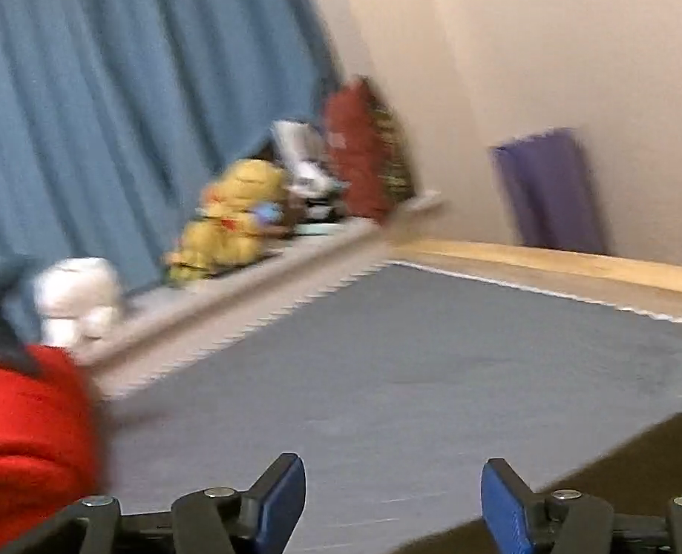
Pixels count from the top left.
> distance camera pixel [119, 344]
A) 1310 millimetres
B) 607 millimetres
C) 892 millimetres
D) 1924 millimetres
A
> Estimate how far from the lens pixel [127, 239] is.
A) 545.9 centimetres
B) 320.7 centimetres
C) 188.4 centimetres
C
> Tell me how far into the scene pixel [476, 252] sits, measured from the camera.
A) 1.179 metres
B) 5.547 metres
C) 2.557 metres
A
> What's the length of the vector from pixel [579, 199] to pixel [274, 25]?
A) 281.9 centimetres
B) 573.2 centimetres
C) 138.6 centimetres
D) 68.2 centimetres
C
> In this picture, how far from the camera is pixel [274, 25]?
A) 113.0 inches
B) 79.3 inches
B
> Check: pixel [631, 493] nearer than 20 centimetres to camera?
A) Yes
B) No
B
